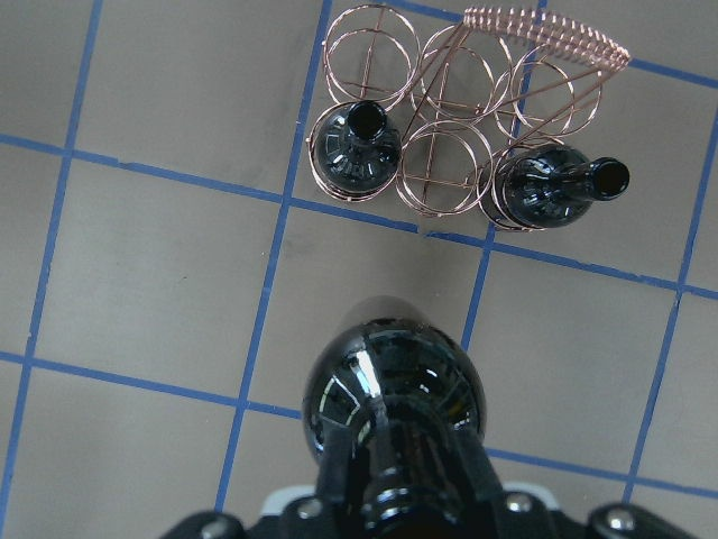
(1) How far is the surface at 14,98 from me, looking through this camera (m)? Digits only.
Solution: 0.564
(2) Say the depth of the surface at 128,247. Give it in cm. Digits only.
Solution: 58.1
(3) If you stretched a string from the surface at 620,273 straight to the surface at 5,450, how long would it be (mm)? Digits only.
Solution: 744
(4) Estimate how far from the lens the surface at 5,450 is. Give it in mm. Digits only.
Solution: 592
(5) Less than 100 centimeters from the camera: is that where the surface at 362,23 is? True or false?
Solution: True
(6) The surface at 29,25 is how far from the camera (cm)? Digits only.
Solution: 55.9
